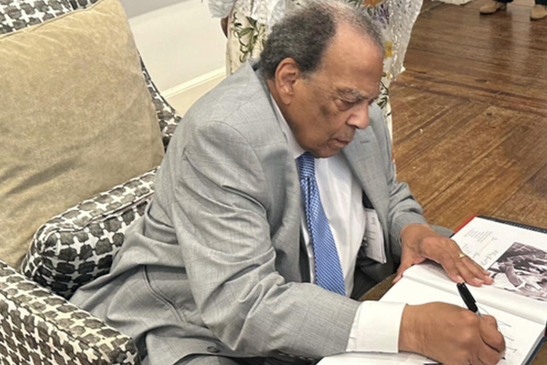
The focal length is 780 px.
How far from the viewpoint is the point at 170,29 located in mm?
3125

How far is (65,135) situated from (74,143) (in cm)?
3

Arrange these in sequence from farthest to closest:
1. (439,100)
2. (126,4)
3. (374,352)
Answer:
(439,100), (126,4), (374,352)

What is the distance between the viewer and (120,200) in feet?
5.48

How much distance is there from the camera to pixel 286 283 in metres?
1.30

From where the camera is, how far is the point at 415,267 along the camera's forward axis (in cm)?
139

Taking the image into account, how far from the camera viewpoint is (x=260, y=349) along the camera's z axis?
126 centimetres

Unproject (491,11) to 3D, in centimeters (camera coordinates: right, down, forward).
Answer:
(135, -106, 468)

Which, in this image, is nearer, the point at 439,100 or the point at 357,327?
the point at 357,327

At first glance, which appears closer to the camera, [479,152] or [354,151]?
[354,151]

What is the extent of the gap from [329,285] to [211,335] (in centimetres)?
23

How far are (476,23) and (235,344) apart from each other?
374cm

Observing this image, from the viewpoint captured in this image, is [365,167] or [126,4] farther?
[126,4]

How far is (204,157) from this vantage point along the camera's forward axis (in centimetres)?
132

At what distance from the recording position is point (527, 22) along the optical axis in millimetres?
4541

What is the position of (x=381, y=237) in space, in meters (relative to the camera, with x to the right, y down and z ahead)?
(0.22, 0.11, 1.55)

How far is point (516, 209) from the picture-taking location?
103 inches

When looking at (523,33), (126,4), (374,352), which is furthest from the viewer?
(523,33)

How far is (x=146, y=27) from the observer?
304cm

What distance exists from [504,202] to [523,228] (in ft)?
4.13

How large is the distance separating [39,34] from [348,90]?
2.45 ft

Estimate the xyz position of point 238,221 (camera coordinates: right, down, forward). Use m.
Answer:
(-0.06, 0.06, 1.30)

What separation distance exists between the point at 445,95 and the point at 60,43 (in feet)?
7.47
